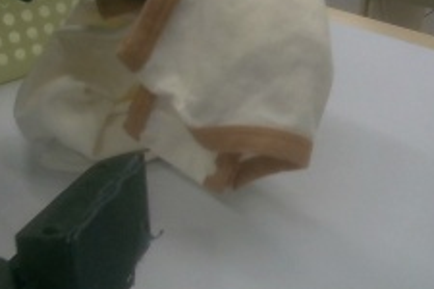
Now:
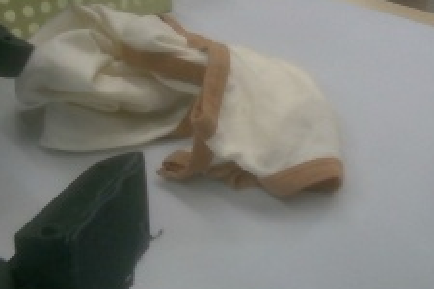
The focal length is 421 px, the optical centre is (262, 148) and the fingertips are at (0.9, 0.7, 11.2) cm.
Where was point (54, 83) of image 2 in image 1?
[52, 100]
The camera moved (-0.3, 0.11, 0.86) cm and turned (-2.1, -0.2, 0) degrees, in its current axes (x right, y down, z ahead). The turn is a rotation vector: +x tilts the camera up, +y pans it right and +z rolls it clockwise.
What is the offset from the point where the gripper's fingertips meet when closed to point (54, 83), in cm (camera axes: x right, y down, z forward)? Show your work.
Match in image 1: (52, 100)
Lens distortion: small
Without the rotation = (52, 100) rotated by (2.1, 0.2, 0) degrees = (53, 84)
Parallax in x = 53 - 54 = -1 px, too small to triangulate
Depth ~ 24.2 cm
Right of the camera = (x - centre x) * depth / focal length = (54 - 262) * 24.2 / 421 = -12.0 cm
Down from the camera = (y - centre y) * depth / focal length = (83 - 148) * 24.2 / 421 = -3.7 cm
From the fingertips = (right, down, depth) - fingertips = (-12.0, -3.7, 24.2) - (0.9, 0.7, 11.2) = (-12.9, -4.4, 13.0) cm
If I closed now, would that point be between the fingertips? no
